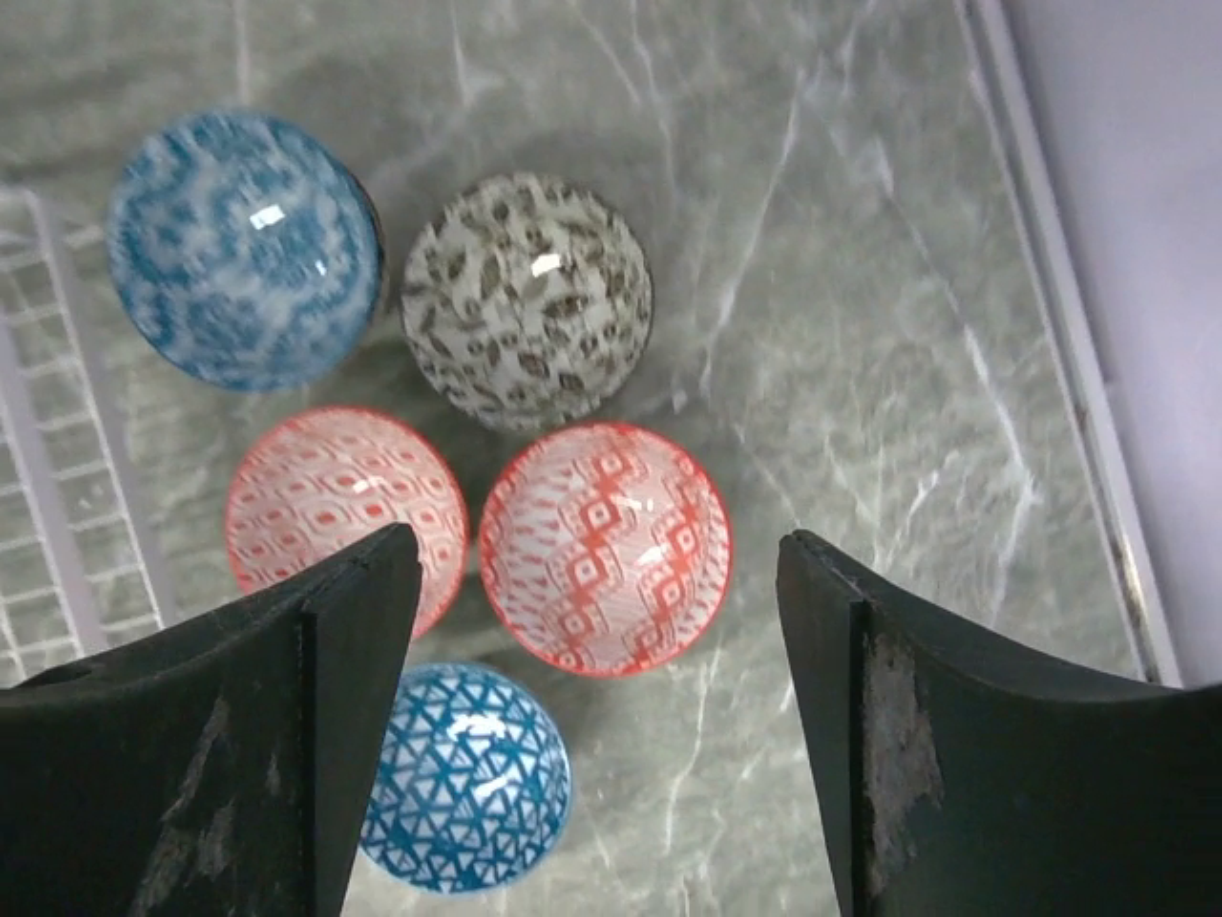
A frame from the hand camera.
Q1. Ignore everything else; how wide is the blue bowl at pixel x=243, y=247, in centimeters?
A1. 11.9 cm

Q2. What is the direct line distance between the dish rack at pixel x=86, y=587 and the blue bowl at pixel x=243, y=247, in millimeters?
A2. 171 mm

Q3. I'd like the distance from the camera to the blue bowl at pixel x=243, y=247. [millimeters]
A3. 367 mm

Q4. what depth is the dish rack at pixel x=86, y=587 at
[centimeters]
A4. 31.4 cm

